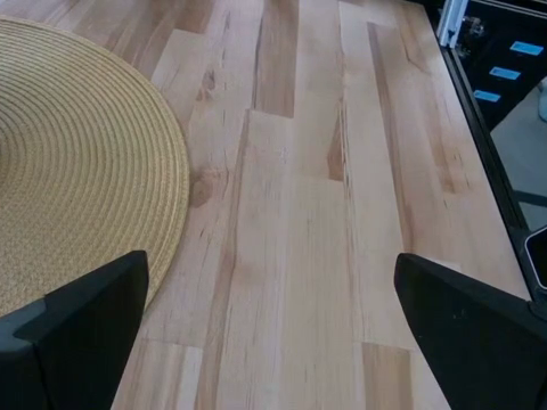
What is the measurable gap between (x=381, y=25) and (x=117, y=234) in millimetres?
439

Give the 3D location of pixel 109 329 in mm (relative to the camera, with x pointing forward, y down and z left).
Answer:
(79, 28, 36)

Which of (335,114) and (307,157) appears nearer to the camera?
(307,157)

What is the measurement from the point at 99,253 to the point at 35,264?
36mm

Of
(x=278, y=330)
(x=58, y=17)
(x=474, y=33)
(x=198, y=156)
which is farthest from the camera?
(x=474, y=33)

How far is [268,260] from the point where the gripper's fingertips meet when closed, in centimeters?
13.8

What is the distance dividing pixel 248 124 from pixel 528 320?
0.28 meters

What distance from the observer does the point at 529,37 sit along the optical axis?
58.4cm

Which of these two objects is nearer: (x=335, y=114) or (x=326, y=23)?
(x=335, y=114)

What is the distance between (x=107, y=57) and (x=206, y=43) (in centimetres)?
10.2

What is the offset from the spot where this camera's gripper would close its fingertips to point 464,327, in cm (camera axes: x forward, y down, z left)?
(-2.8, 0.6, -3.9)

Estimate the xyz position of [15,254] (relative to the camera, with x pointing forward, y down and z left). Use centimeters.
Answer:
(20.6, 2.9, 15.3)

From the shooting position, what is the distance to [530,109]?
2343 millimetres

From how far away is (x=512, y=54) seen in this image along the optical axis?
1.963ft

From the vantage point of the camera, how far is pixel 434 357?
0.303 feet

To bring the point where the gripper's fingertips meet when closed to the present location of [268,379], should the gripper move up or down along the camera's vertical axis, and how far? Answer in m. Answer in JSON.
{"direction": "down", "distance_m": 0.077}

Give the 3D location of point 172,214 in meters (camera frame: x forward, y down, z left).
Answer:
(0.248, 0.007, 0.069)

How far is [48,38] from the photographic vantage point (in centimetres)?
32.6

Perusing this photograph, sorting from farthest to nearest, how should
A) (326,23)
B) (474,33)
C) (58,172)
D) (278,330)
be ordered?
(474,33)
(326,23)
(58,172)
(278,330)

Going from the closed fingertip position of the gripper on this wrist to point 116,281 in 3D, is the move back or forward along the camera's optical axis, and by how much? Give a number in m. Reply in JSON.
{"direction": "back", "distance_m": 0.029}

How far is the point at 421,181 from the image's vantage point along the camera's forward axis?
1.082 feet

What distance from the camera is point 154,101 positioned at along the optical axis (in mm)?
308

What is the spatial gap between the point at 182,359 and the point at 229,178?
13.5 cm

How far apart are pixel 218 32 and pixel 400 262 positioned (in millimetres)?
365

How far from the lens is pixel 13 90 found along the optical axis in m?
0.28

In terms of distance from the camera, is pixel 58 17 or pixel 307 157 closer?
pixel 307 157

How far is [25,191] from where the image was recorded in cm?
23.1
